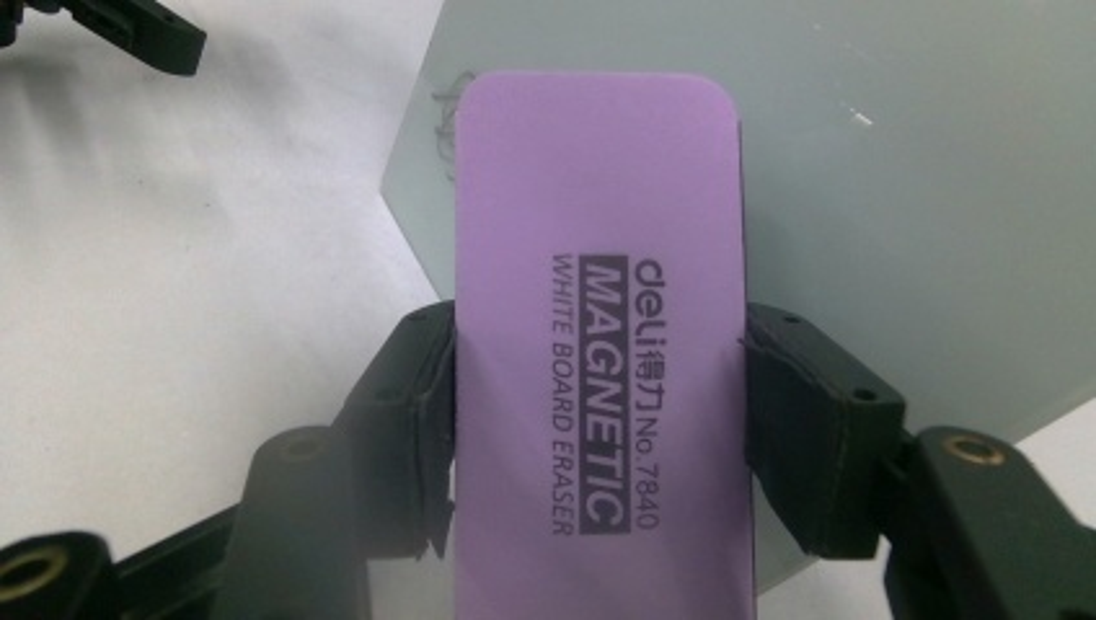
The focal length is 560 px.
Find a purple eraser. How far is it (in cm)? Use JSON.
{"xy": [606, 533], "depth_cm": 8.1}
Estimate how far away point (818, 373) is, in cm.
7.1
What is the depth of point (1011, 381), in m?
0.10
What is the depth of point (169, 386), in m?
0.19
